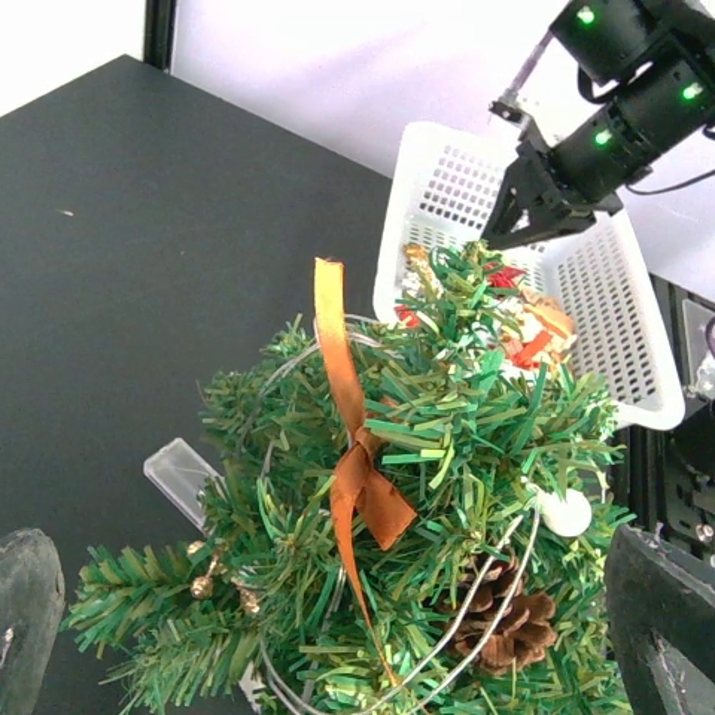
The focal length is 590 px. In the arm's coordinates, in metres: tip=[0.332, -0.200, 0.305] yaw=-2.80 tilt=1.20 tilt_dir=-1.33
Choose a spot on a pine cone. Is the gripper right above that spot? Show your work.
Pine cone: pixel (520, 639)
Spot straight below the gripper: below the picture
Gap right in the picture: about 0.082 m
Gap up in the picture: about 0.020 m
Picture right, in the arm's axes = (cos(yaw), sin(yaw)) = (cos(-2.80), sin(-2.80)) = (-0.942, -0.335)
Picture up, in the arm's axes = (-sin(yaw), cos(yaw)) = (0.335, -0.942)
Move = gap right * picture right + gap up * picture up = 0.082 * (-0.942, -0.335) + 0.020 * (0.335, -0.942) = (-0.071, -0.046) m
New position = tip + move = (0.332, -0.200) + (-0.071, -0.046) = (0.261, -0.246) m
Length of the move = sqrt((-0.071)^2 + (-0.046)^2) = 0.085 m
Lined up (within 0.02 m)? 0.085 >= 0.02, so no
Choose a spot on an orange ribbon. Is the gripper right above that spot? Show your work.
Orange ribbon: pixel (358, 487)
Spot straight below the gripper: below the picture
Gap right in the picture: about 0.020 m
Gap up in the picture: about 0.047 m
Picture right, in the arm's axes = (cos(yaw), sin(yaw)) = (cos(-2.80), sin(-2.80)) = (-0.942, -0.335)
Picture up, in the arm's axes = (-sin(yaw), cos(yaw)) = (0.335, -0.942)
Move = gap right * picture right + gap up * picture up = 0.020 * (-0.942, -0.335) + 0.047 * (0.335, -0.942) = (-0.003, -0.051) m
New position = tip + move = (0.332, -0.200) + (-0.003, -0.051) = (0.329, -0.251) m
Length of the move = sqrt((-0.003)^2 + (-0.051)^2) = 0.051 m
Lined up (within 0.02 m)? 0.051 >= 0.02, so no
